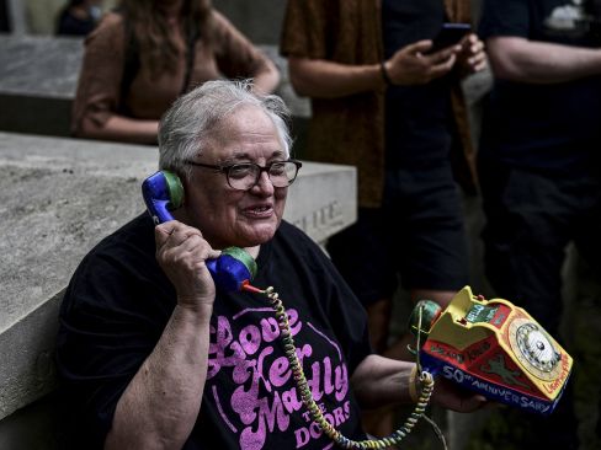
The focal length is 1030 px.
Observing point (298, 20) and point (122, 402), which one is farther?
point (298, 20)

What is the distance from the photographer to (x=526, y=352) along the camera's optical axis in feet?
7.27

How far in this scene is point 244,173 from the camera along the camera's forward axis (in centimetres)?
231

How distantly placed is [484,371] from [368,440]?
0.42 meters

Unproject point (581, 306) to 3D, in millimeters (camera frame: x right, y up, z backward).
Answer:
(1695, -494, -6177)

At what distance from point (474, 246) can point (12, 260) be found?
2523 mm

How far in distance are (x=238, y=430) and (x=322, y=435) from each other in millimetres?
247

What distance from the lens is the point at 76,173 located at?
307 centimetres

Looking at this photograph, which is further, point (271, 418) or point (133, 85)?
point (133, 85)

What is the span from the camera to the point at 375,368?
2.65 metres

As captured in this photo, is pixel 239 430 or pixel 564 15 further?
pixel 564 15

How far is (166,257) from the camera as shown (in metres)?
2.11

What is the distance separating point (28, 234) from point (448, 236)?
1642 millimetres

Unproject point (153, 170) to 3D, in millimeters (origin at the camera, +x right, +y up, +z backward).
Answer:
(-440, 164, -3119)

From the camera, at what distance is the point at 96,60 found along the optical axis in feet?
12.3

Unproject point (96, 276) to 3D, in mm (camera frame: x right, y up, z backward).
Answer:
(-436, -109, -2233)

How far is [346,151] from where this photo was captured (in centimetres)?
375

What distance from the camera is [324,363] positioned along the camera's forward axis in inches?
96.7

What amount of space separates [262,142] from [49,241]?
652 mm

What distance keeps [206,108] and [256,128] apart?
121 mm

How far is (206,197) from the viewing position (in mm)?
2324
